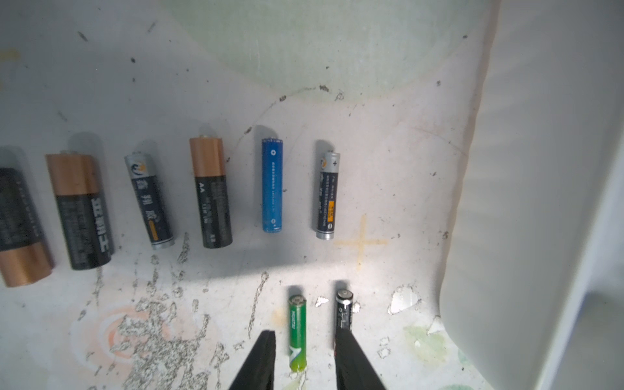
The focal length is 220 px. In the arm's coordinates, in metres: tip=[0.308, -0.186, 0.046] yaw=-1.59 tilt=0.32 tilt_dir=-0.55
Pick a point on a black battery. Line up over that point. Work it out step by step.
Black battery: at (344, 308)
Where the gripper would land: (297, 284)
Offset right in the picture: about 0.025 m
Offset up in the picture: about -0.012 m
Picture right, in the arm's axes = (cos(yaw), sin(yaw)) = (cos(-1.59), sin(-1.59)) = (-0.019, -1.000)
Picture up, in the arm's axes = (-sin(yaw), cos(yaw)) = (1.000, -0.019)
Move = offset right * picture right + offset up * picture up = 0.025 * (-0.019, -1.000) + (-0.012) * (1.000, -0.019) = (-0.012, -0.025) m
Target = tip + move = (0.308, -0.186) + (-0.012, -0.025) = (0.296, -0.211) m
Distance to move = sqrt((-0.012)^2 + (-0.025)^2) = 0.028 m
Lined up before the move (within 0.02 m)? 0.028 >= 0.02, so no
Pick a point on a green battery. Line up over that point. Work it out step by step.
Green battery: at (297, 332)
Where the gripper would land: (297, 284)
Offset right in the picture: about -0.001 m
Offset up in the picture: about -0.023 m
Picture right, in the arm's axes = (cos(yaw), sin(yaw)) = (cos(-1.59), sin(-1.59)) = (-0.019, -1.000)
Picture up, in the arm's axes = (-sin(yaw), cos(yaw)) = (1.000, -0.019)
Move = offset right * picture right + offset up * picture up = -0.001 * (-0.019, -1.000) + (-0.023) * (1.000, -0.019) = (-0.023, 0.001) m
Target = tip + move = (0.308, -0.186) + (-0.023, 0.001) = (0.285, -0.185) m
Distance to move = sqrt((-0.023)^2 + 0.001^2) = 0.023 m
Lined up before the move (within 0.02 m)? 0.023 >= 0.02, so no
